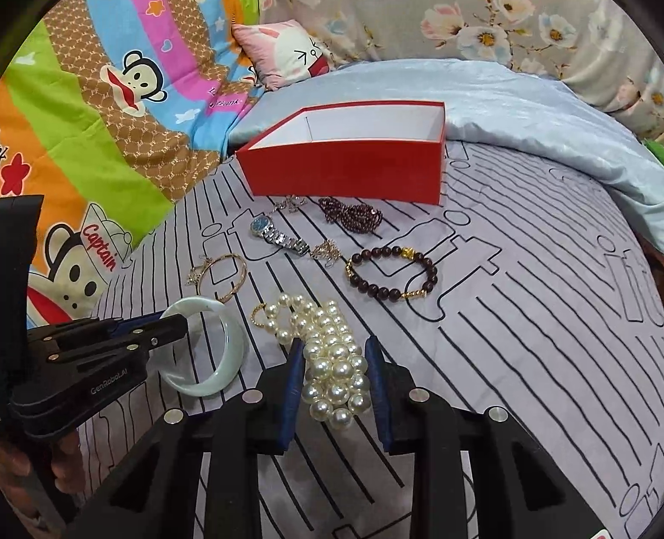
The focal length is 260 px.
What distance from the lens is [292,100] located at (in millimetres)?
563

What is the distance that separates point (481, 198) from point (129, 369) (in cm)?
30.7

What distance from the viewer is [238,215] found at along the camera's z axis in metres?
0.299

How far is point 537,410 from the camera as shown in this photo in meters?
0.103

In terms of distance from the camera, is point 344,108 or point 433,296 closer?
point 433,296

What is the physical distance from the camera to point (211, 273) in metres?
0.242

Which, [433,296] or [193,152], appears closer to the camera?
[433,296]

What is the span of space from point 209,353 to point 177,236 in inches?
7.68

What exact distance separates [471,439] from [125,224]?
485 millimetres

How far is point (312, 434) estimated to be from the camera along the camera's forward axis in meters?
0.131

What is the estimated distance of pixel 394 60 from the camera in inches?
31.98

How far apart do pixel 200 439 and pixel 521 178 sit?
14.39 inches

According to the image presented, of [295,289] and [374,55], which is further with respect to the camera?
[374,55]

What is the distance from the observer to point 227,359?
16.0cm

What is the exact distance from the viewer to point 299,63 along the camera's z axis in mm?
782

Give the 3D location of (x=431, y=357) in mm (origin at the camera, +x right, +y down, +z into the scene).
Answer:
(60, 53, 147)

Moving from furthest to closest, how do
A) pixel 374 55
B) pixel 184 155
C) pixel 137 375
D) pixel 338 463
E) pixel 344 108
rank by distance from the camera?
pixel 374 55, pixel 184 155, pixel 344 108, pixel 338 463, pixel 137 375

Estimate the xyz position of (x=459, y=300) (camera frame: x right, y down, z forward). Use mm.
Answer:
(88, 21, 167)

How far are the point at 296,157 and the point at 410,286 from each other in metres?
0.174

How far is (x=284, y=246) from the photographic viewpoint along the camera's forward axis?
0.776ft

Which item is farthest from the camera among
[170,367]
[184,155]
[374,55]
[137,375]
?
[374,55]

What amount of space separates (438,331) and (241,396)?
12.7cm

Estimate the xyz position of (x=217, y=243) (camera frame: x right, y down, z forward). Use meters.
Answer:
(-0.125, -0.029, 0.271)
